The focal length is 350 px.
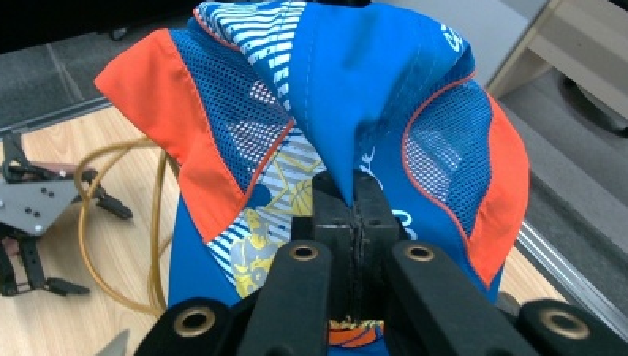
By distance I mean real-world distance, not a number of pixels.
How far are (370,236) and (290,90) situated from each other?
0.055 m

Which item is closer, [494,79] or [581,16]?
[581,16]

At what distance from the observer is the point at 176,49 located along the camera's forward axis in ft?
0.488

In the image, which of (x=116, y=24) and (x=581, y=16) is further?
(x=116, y=24)

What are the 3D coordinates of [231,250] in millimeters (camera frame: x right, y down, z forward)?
(-34, 30, 143)

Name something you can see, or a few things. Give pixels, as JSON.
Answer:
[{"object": "blue fabric", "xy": [358, 97]}]

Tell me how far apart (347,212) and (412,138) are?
0.234 ft

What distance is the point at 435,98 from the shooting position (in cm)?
14.5

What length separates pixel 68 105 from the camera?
4.149 ft

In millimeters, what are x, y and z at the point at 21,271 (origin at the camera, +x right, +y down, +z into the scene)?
(-328, 105, 383)

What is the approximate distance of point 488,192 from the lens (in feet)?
0.454

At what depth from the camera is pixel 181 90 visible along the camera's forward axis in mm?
154

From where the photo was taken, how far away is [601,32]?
3.461ft

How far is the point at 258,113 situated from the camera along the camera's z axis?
0.147m

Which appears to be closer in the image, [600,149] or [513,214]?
[513,214]

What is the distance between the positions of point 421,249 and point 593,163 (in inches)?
68.89

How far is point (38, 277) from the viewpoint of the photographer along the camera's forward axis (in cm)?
34.5

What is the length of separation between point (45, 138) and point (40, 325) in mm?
262
